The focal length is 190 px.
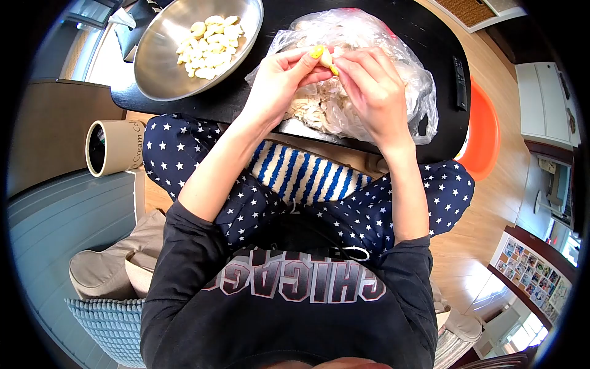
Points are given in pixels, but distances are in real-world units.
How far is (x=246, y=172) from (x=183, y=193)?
0.554ft

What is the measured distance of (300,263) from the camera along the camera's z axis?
245mm

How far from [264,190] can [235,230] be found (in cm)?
11.4

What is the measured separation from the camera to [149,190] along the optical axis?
765 mm

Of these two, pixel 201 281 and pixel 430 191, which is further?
pixel 430 191

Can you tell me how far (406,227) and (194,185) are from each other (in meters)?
0.33

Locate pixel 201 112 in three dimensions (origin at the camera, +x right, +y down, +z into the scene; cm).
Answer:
(-18.2, -15.0, 30.4)

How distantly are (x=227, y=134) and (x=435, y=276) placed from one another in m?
1.40

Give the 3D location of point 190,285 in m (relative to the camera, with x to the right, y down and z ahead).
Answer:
(-0.139, 0.123, 0.196)

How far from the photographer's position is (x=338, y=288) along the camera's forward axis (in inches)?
8.87

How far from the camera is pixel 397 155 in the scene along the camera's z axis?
20.3cm

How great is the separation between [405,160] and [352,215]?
251 mm

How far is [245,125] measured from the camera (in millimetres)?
191

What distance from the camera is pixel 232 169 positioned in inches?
9.39

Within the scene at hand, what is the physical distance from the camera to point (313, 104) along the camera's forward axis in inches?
11.32

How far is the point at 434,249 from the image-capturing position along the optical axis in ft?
2.85

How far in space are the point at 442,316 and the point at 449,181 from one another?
669 mm

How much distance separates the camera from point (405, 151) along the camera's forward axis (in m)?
0.20

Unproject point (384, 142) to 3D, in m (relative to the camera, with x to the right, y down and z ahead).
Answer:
(0.101, -0.056, 0.197)
